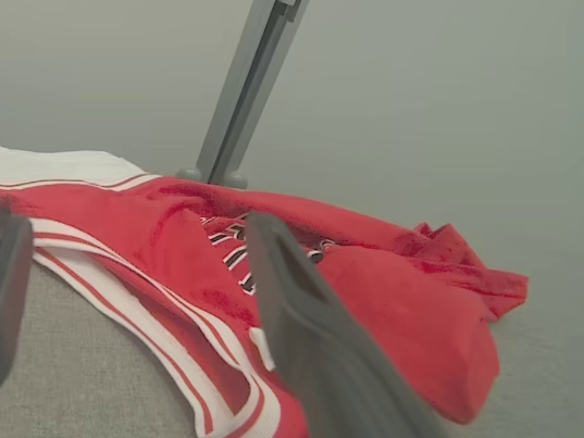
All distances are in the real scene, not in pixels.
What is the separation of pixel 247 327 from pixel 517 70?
736mm

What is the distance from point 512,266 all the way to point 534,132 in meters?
0.49

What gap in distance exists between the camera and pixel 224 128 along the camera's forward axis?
74.5 cm

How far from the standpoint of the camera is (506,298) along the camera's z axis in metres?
0.41

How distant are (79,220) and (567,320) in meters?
0.38

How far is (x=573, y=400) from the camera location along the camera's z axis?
1.236 ft

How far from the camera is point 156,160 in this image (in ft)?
2.37

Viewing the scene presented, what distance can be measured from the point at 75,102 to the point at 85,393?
1.624 ft

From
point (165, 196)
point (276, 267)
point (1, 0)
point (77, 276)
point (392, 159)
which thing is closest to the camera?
point (276, 267)

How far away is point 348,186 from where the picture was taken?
892 millimetres

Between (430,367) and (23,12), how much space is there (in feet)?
1.77

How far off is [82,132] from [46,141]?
0.05 meters

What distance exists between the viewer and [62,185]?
33.0cm

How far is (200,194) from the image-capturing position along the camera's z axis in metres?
0.39

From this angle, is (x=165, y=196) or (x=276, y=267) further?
(x=165, y=196)

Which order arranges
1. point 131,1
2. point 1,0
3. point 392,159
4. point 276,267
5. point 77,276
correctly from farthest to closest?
point 392,159
point 131,1
point 1,0
point 77,276
point 276,267

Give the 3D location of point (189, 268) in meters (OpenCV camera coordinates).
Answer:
(-0.058, 0.029, 0.309)

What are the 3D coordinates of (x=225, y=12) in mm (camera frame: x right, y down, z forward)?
(-78, -253, 645)

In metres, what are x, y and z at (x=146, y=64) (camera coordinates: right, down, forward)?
(-0.176, -0.192, 0.638)

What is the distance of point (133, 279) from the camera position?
0.28m

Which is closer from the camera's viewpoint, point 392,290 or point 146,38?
point 392,290

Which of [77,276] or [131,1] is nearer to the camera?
[77,276]

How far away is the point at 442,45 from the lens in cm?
79.8
